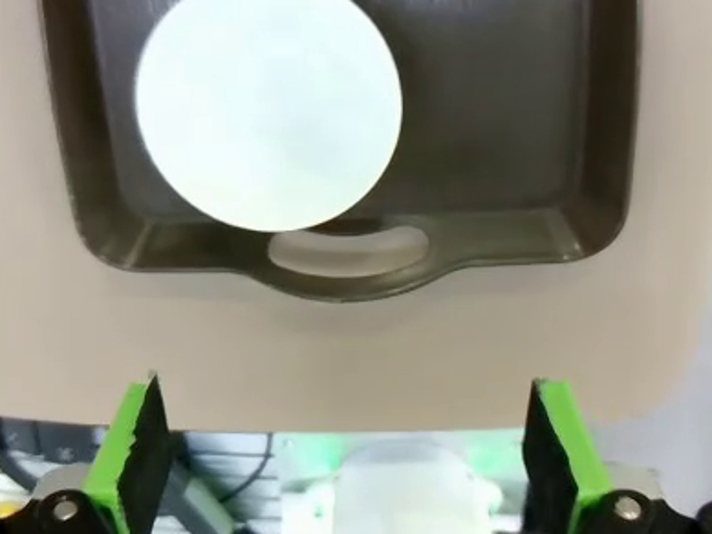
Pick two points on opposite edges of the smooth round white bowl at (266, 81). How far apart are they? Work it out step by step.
Actual size ≈ 11.4 cm
Edge pixels: (134, 102), (401, 102)
Apparent size = 401 - 134 = 267 px
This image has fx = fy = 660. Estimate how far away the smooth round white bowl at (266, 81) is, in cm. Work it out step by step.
Depth = focal length · actual size / apparent size = 660 · 11.4 / 267 = 28.2 cm
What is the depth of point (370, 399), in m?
0.401
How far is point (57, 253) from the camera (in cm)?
37.3
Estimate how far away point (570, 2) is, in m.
0.304
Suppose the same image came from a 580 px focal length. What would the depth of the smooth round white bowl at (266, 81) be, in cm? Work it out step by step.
Depth = focal length · actual size / apparent size = 580 · 11.4 / 267 = 24.8 cm
